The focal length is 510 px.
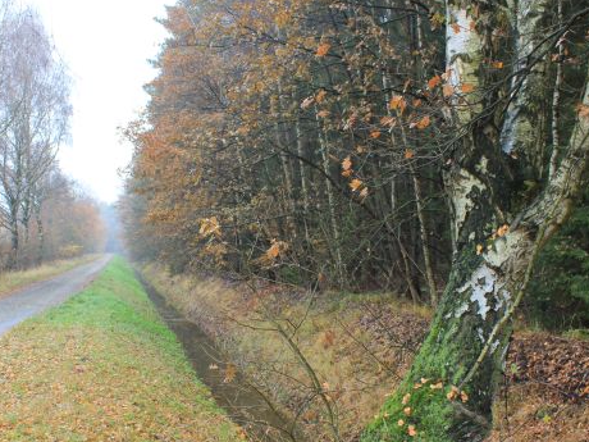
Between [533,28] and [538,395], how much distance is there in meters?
4.71

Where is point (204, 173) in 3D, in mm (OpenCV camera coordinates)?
(-2393, -1239, 13311)

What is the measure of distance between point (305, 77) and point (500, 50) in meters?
5.17

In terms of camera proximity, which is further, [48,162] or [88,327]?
[48,162]

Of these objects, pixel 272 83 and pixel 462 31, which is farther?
pixel 272 83

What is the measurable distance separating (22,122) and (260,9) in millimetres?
22450

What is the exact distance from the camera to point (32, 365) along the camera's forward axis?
28.9 ft

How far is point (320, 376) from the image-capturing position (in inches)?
380

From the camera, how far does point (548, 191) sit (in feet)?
11.2

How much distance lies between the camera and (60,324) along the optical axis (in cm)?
1243

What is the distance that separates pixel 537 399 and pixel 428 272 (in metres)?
3.20

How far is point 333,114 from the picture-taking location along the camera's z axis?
1018 centimetres

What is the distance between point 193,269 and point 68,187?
22981mm

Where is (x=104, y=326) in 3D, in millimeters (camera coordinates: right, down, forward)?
(-5034, 2780, 13056)

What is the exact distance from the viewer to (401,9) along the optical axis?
711 centimetres

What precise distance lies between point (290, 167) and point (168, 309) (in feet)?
33.2

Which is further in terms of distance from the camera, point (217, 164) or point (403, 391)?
point (217, 164)

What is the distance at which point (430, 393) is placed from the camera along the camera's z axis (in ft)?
12.0

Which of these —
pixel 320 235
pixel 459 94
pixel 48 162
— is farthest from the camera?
pixel 48 162

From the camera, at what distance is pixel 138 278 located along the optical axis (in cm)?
3888

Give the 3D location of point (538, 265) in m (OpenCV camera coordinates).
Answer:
(3.65, 0.68, 7.76)

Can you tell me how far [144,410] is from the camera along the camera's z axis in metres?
7.89

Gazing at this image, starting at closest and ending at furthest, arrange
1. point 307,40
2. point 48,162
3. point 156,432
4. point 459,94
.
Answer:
point 459,94, point 156,432, point 307,40, point 48,162
